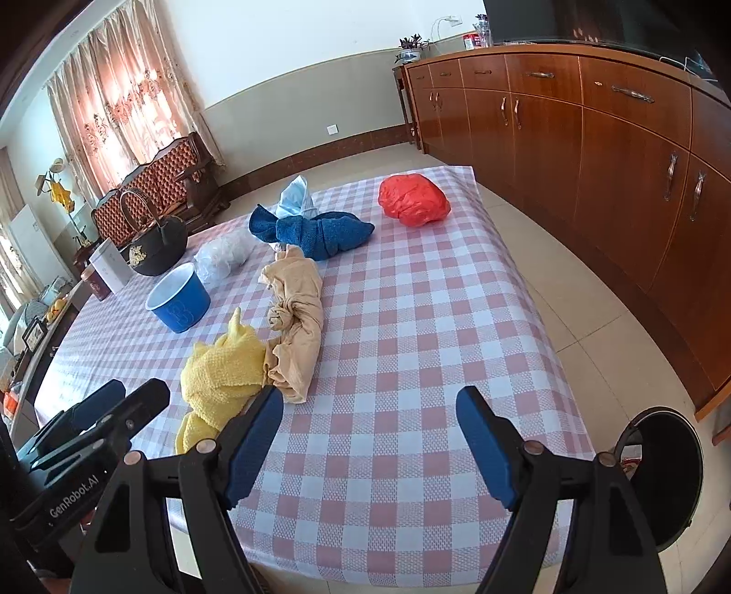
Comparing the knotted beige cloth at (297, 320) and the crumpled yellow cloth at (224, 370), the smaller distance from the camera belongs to the crumpled yellow cloth.
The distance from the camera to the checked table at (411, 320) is 215 millimeters.
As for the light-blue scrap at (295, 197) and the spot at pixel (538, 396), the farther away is the light-blue scrap at (295, 197).
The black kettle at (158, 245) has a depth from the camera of 408 millimeters.
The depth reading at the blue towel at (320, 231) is 280 millimeters.
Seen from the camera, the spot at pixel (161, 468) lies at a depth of 61 millimeters.
